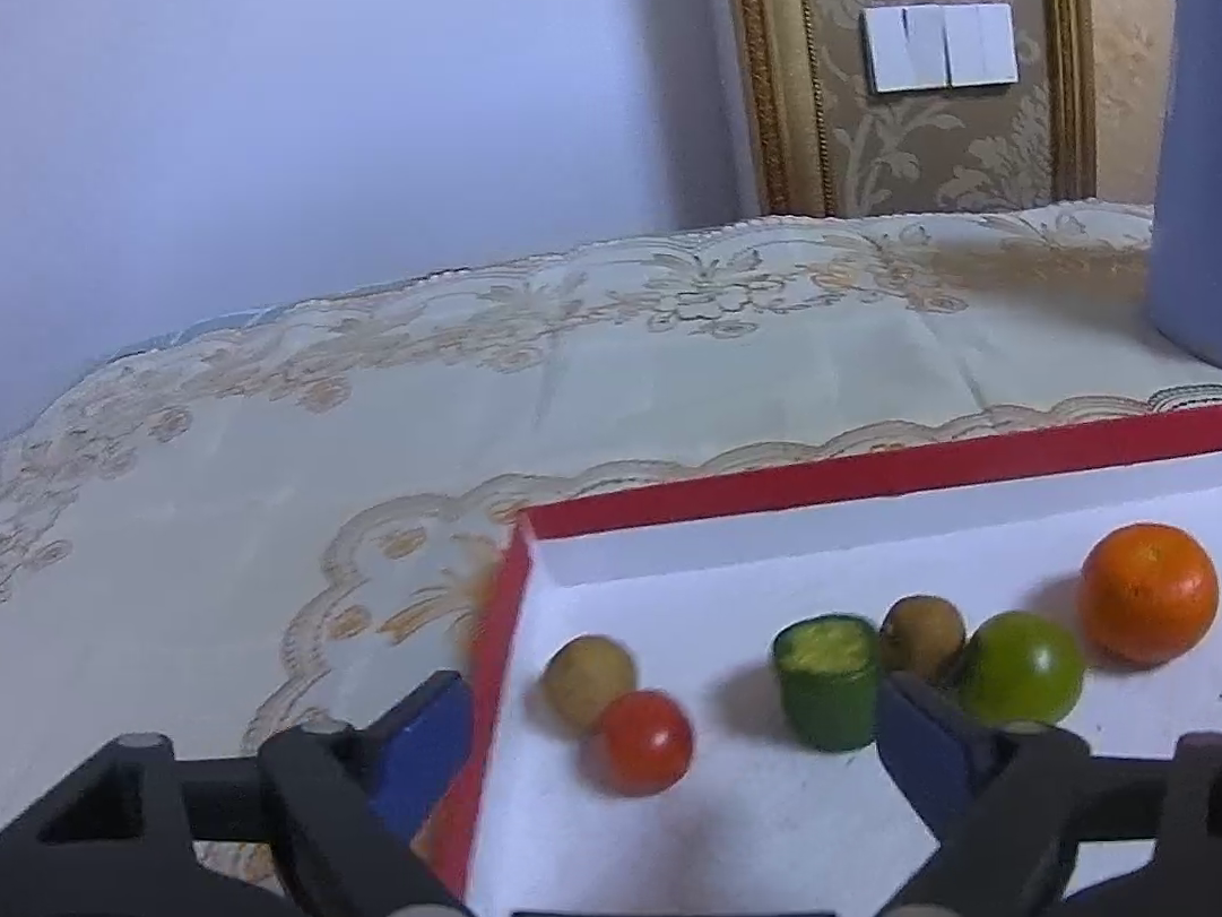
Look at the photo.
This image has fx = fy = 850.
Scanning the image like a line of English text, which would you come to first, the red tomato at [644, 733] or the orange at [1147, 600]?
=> The red tomato.
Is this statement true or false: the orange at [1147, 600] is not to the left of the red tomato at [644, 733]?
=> True.
